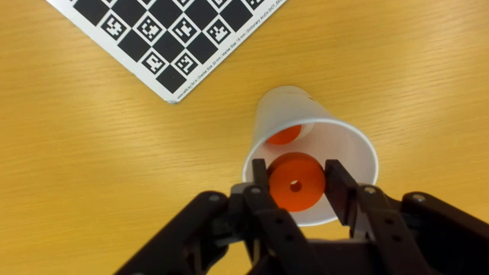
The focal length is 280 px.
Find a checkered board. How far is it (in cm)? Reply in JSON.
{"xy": [170, 38], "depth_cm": 23.5}
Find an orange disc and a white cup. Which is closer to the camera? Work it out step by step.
Orange disc: at (296, 173), depth ≈ 16.2 cm
White cup: at (330, 139), depth ≈ 24.2 cm
Compare the depths: 16.2 < 24.2
Closer to the camera: orange disc
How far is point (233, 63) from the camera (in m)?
0.256
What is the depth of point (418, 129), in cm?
29.4
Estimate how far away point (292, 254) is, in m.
0.080
